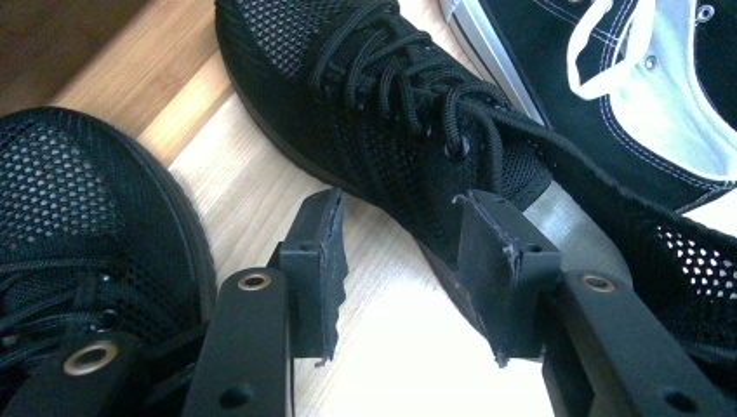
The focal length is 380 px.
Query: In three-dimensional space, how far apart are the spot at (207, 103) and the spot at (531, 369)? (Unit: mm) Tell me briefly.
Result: Approximately 245 millimeters.
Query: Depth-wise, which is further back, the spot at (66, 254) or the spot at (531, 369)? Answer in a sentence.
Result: The spot at (531, 369) is farther.
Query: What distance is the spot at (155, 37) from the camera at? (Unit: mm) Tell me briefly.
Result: 233 millimeters.
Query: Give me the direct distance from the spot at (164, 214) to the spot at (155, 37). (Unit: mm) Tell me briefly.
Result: Just about 125 millimeters.
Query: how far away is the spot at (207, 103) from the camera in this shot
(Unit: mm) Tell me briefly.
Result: Roughly 226 millimeters.
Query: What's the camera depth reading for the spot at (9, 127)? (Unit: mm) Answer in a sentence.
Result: Its depth is about 161 millimeters.
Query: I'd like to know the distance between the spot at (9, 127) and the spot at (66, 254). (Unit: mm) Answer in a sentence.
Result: The distance is about 67 millimeters.
